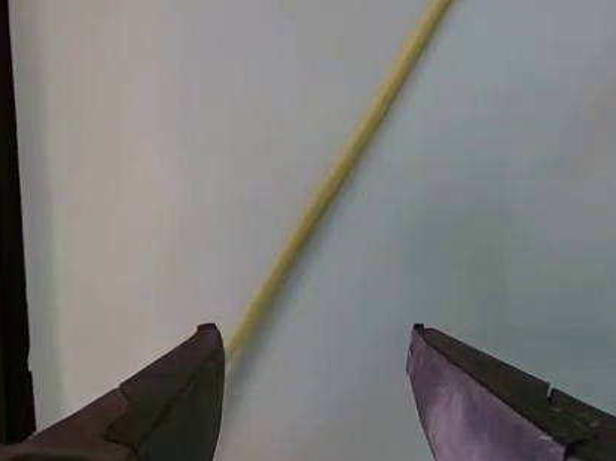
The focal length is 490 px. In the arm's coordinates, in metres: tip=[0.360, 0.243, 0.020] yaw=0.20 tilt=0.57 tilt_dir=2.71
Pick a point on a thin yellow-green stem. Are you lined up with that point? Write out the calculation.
Thin yellow-green stem: pixel (339, 166)
Spot straight below the gripper: (348, 333)
Gap right in the image ~ -0.001 m
Gap up in the image ~ 0.043 m
Image right, in the arm's axes = (cos(yaw), sin(yaw)) = (cos(0.20), sin(0.20)) = (0.980, 0.199)
Image up, in the arm's axes = (-sin(yaw), cos(yaw)) = (-0.199, 0.980)
Move = gap right * image right + gap up * image up = -0.001 * (0.980, 0.199) + 0.043 * (-0.199, 0.980) = (-0.010, 0.042) m
Goal = tip + move = (0.360, 0.243) + (-0.010, 0.042) = (0.350, 0.285) m
Length of the move = sqrt((-0.010)**2 + 0.042**2) = 0.043 m
Lined up (within 0.02 m)? 0.043 >= 0.02, so no
